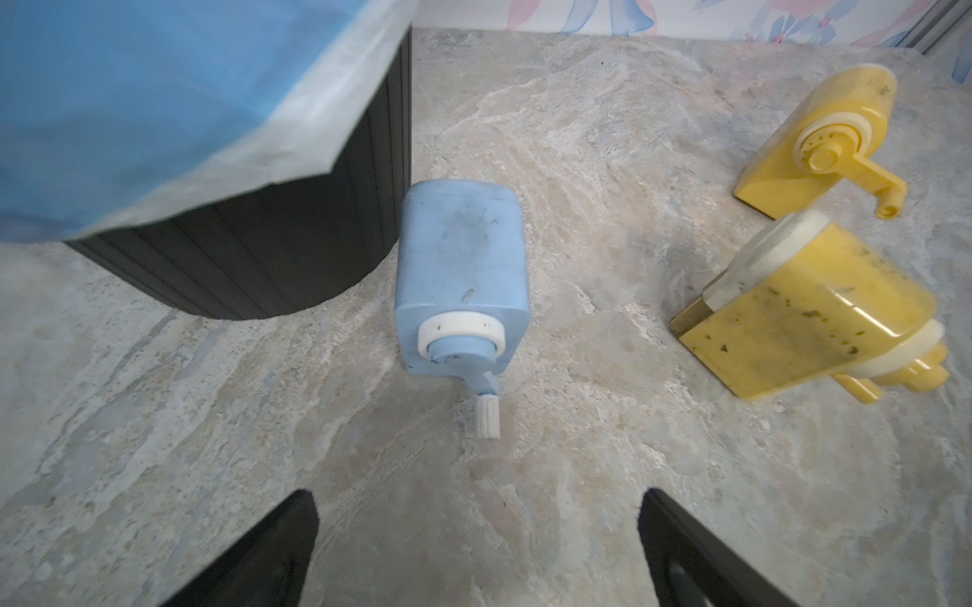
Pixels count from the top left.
What distance lies between the blue pencil sharpener at (463, 287) and the tips of the gripper? 6.6 cm
How should the jaws travel relative to themselves to get to the yellow pencil sharpener at (811, 308)? Right: 14.7 cm, up: 2.0 cm and forward: 7.2 cm
